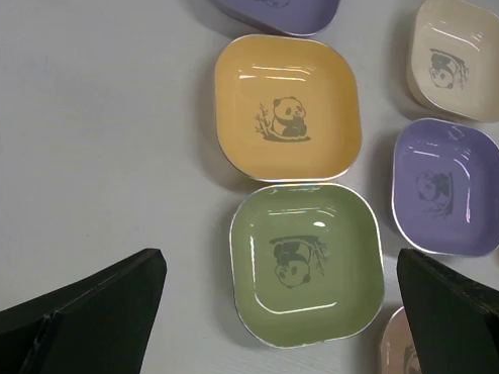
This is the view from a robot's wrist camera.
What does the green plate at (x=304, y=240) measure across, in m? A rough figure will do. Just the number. 0.14
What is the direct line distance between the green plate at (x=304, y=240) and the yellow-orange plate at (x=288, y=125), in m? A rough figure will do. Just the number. 0.12
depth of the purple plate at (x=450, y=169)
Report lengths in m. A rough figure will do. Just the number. 0.45
